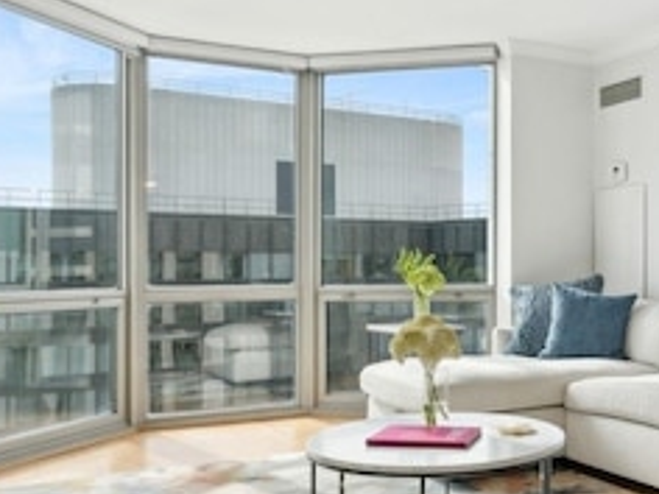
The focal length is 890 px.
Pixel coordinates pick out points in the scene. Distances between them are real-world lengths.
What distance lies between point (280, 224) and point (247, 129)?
67 centimetres

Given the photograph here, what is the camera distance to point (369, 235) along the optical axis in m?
6.27

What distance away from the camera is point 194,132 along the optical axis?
20.3 ft

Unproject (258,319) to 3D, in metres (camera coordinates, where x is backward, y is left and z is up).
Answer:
(-6.21, 0.44, -0.50)

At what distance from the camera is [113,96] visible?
5.95 meters

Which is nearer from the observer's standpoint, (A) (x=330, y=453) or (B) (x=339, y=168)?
(A) (x=330, y=453)

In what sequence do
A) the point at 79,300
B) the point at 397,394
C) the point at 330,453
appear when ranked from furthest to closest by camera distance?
the point at 79,300, the point at 397,394, the point at 330,453

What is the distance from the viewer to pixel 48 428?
5.39m

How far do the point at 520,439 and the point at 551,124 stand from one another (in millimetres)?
3377

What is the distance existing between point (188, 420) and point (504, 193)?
8.24ft

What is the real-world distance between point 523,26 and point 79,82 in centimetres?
262

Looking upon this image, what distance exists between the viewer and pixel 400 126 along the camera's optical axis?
628cm

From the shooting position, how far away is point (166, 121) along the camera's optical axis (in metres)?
6.12

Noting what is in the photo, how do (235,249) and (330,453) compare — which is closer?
(330,453)

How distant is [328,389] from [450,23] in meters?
2.58

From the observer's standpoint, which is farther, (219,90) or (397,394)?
(219,90)

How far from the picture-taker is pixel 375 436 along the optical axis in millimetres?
2919

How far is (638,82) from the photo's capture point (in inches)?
215

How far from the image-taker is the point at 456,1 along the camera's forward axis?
4987 mm

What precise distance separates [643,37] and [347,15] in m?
1.83

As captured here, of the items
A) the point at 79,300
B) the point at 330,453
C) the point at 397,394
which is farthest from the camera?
the point at 79,300

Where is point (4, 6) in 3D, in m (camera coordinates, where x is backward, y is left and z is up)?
(-5.14, 1.59, 1.21)

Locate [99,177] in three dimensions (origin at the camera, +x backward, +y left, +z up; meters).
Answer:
(-5.78, 1.30, 0.40)
